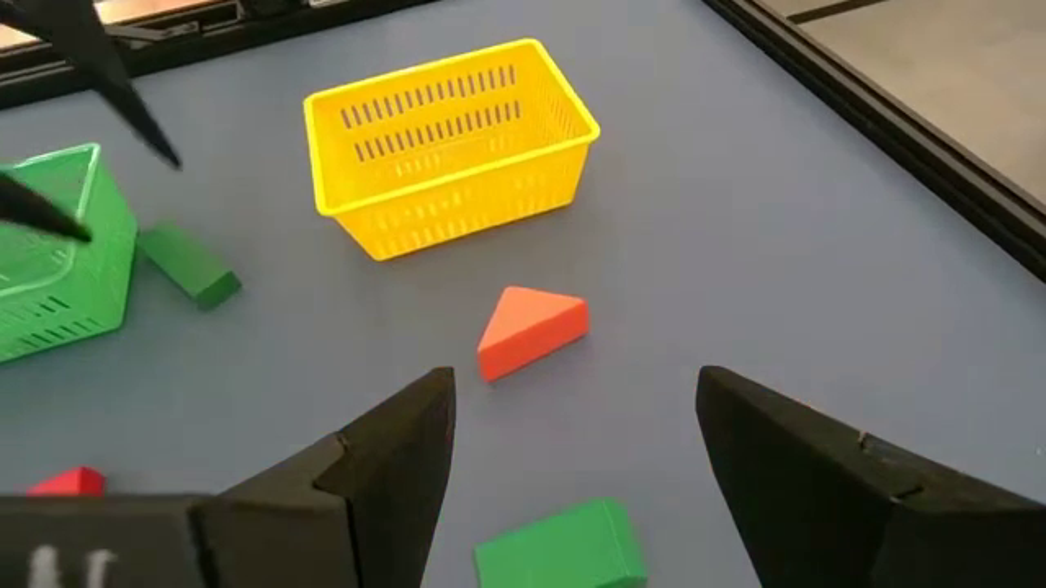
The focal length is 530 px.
Operator: Suppose a haze effect is added that grows stronger toward the bottom of the picture; which of the salmon triangle or the green cube near (559,544) looks hazier?
Robot: The green cube.
Operator: If the yellow tray near (450,147) were laid flat and centered on top of the salmon triangle, would it overhang the edges?
Robot: Yes.
